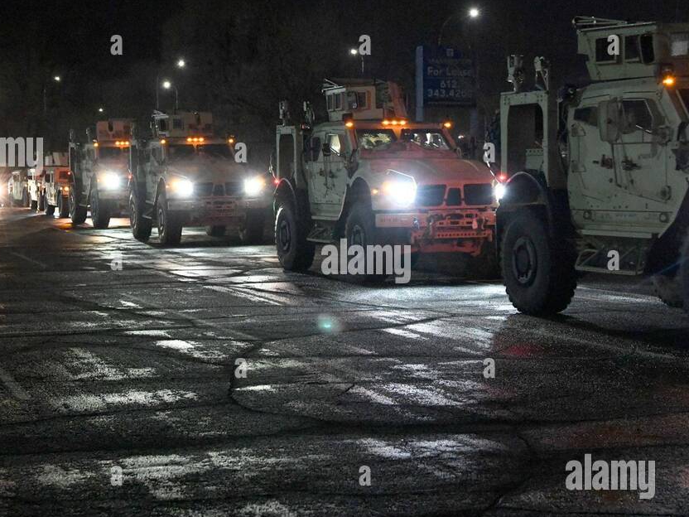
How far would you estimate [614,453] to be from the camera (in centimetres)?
775

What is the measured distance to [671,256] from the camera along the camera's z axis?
13.6 metres

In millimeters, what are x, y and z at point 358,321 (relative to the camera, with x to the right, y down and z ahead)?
(166, 717, 14851)

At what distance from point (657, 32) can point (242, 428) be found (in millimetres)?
7527

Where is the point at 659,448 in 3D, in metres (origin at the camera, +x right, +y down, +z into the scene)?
(1.94, 1.17, 7.93)

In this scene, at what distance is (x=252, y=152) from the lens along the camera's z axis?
59.0m

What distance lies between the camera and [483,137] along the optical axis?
46.4 metres

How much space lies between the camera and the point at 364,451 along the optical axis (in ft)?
25.8

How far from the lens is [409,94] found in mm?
57093

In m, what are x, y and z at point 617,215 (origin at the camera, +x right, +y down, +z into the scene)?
(2.99, -0.47, 14.17)

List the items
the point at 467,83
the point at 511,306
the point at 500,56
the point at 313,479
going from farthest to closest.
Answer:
the point at 500,56, the point at 467,83, the point at 511,306, the point at 313,479

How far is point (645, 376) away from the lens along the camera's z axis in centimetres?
1074

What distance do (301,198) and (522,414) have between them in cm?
1344

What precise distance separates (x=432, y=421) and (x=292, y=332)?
505cm

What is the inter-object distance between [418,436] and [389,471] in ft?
3.49

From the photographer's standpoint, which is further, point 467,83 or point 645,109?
point 467,83

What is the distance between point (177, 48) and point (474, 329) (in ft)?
175

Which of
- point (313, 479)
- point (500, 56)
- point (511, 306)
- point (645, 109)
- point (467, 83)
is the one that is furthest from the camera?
point (500, 56)

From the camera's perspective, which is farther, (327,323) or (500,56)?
(500,56)

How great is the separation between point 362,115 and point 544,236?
726 cm

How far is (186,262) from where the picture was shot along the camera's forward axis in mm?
24688

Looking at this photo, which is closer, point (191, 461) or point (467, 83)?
point (191, 461)

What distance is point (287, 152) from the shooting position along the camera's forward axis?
23.0 meters
